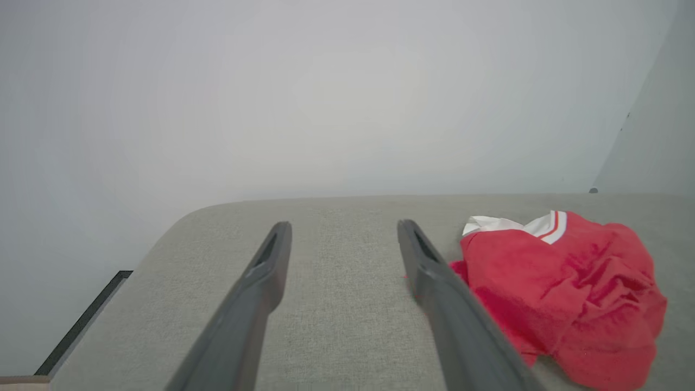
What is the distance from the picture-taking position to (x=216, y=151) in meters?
0.588

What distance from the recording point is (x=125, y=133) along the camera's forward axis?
560 millimetres

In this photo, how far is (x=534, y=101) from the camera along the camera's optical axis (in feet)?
1.937

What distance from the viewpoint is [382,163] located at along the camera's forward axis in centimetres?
63.1

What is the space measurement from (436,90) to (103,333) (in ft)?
2.141

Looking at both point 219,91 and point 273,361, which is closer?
point 273,361

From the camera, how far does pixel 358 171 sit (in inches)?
24.97

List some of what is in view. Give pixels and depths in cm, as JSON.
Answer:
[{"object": "garment", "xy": [564, 288], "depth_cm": 20.4}]

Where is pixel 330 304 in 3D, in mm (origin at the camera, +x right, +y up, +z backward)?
(-16, -122, -284)

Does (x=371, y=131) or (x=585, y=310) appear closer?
(x=585, y=310)

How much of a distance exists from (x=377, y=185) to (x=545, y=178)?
0.448 m

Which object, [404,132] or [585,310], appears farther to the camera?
[404,132]

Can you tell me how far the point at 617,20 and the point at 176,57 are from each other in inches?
36.05

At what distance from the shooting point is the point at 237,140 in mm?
581

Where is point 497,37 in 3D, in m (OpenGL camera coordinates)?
(0.309, 0.309, -0.525)

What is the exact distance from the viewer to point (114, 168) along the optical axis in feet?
1.949

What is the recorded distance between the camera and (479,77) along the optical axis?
1.832ft

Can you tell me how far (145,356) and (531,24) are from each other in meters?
0.805
